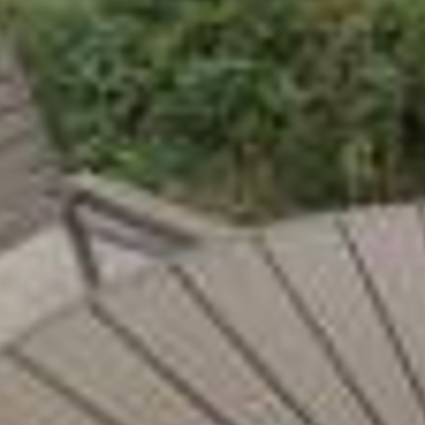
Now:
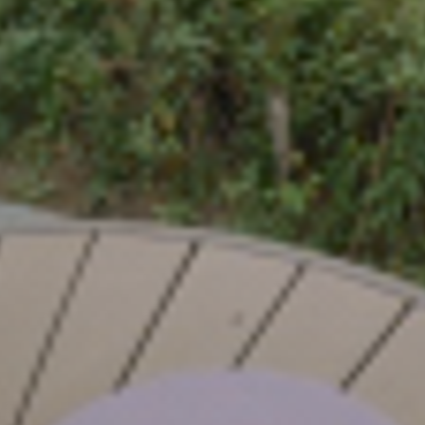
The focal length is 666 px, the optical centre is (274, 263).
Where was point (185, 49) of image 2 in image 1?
[386, 80]
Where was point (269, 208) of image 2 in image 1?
out of view
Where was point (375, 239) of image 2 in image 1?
out of view
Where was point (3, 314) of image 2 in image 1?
out of view
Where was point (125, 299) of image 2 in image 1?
out of view
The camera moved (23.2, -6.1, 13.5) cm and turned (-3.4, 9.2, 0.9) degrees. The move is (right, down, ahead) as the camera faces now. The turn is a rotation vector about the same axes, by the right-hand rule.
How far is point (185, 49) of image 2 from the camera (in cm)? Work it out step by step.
Same point in image 1: (386, 80)
Lens distortion: too large to triangulate
Estimated depth ≈ 160.9 cm
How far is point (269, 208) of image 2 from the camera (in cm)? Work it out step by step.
Same point in image 1: out of view, so can't triangulate
Estimated depth ≈ 163.5 cm
